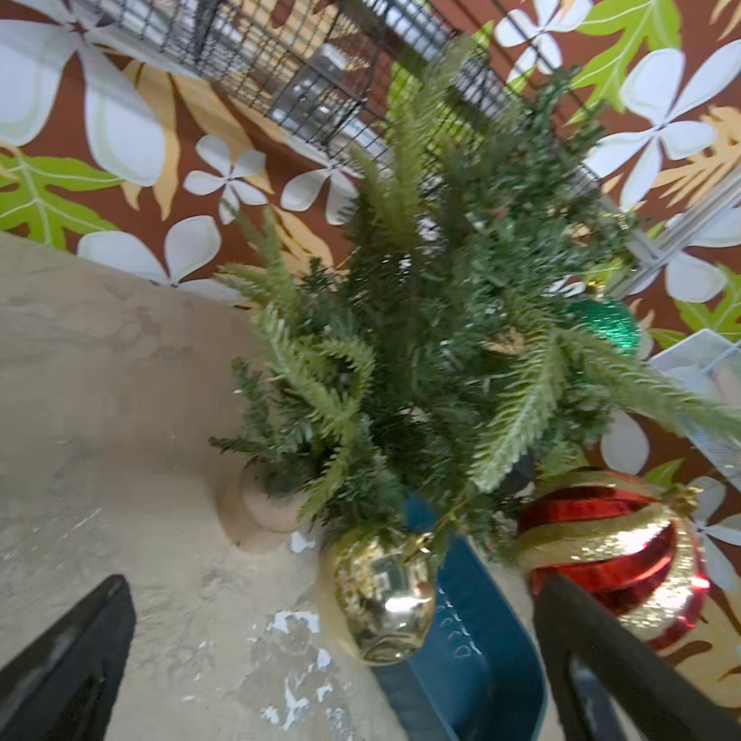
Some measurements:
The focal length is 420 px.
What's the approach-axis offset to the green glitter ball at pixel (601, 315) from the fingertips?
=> Around 0.177 m forward.
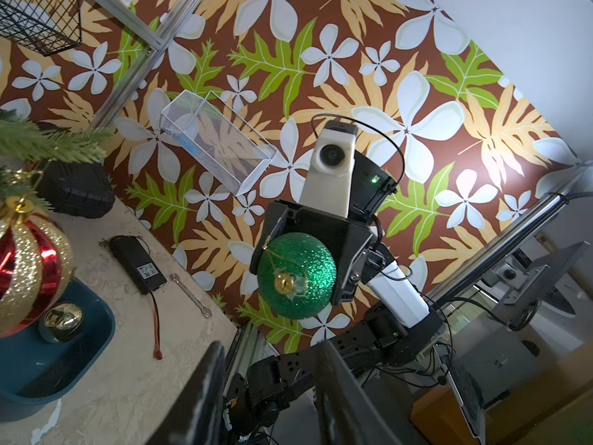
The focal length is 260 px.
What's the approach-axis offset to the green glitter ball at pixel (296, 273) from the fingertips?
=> Around 0.070 m forward.
